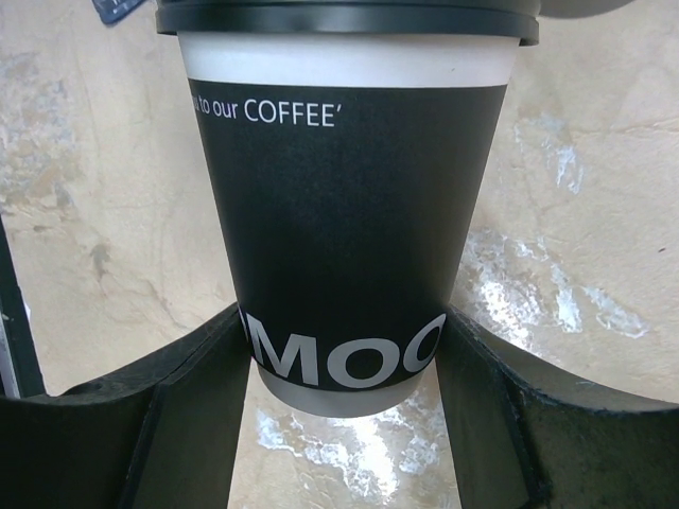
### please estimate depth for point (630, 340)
19.2 centimeters.

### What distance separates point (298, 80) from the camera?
7.5 centimeters.

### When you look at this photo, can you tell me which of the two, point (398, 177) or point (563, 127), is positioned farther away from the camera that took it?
Point (563, 127).

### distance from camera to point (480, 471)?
9.7 centimeters.

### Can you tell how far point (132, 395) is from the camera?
6.7 centimeters.

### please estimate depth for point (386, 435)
21.5 centimeters.

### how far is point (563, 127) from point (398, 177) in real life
17.0 centimeters.

